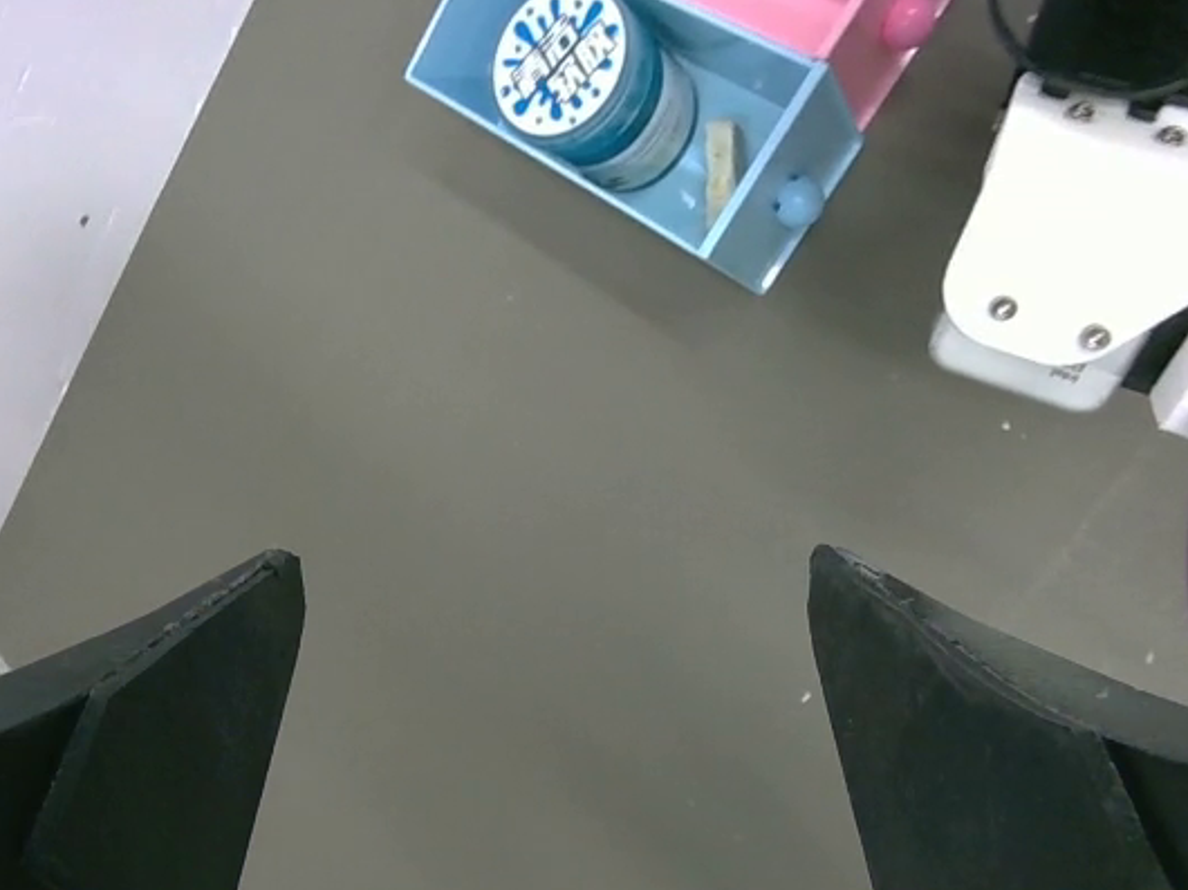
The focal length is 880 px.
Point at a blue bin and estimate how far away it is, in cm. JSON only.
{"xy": [805, 142], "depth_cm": 31.1}
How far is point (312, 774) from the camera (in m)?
0.46
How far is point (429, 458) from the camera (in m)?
0.44
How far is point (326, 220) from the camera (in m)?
0.48
